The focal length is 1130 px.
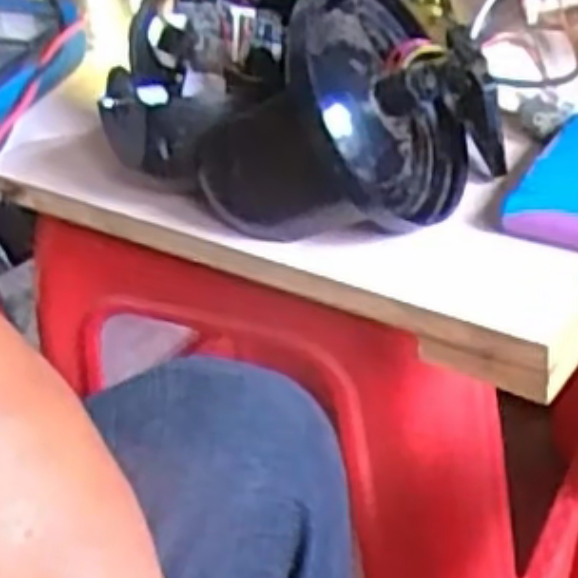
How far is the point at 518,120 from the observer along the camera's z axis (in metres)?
0.63

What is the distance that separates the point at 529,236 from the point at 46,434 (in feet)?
0.85

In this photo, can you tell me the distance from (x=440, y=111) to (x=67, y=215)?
8.65 inches

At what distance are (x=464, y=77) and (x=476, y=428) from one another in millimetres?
207

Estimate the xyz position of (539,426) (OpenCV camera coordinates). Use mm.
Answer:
(242, 134, 1089)

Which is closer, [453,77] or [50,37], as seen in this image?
[453,77]

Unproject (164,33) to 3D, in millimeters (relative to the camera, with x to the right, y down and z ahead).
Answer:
(-73, -151, 669)

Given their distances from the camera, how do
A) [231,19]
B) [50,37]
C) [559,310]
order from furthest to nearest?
[50,37], [231,19], [559,310]

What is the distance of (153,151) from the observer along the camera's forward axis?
0.58 metres

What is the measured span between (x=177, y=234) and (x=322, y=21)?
5.33 inches

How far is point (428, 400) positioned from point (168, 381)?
7.98 inches

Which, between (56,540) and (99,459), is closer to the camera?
(56,540)

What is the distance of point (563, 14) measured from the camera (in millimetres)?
637

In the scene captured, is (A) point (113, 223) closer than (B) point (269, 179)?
No

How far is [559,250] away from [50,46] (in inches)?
14.55

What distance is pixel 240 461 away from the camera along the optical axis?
1.436 feet

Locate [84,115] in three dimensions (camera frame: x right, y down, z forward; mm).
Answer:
(-130, -111, 727)

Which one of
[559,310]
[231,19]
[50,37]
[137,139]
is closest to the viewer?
[559,310]

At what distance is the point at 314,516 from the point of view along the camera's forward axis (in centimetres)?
45.5

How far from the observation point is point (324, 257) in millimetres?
570

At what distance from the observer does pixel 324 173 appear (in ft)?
1.76

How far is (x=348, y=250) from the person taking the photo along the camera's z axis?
1.845ft

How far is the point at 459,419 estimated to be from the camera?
25.40 inches
